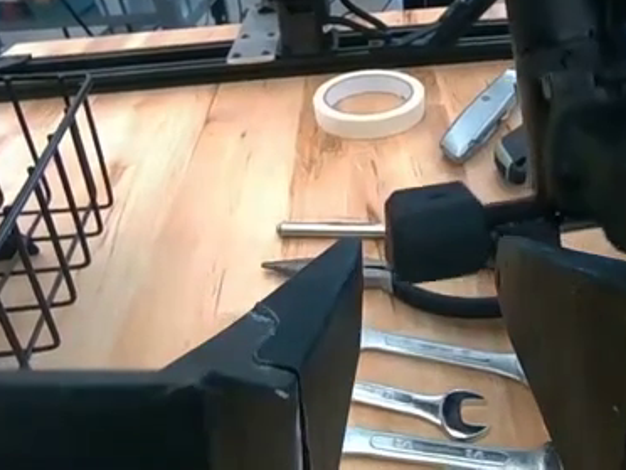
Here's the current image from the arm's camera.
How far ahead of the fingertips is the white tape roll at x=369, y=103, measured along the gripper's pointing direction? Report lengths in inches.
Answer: 15 in.
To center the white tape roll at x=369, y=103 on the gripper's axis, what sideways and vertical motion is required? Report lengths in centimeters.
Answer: Left: 3 cm, down: 6 cm.
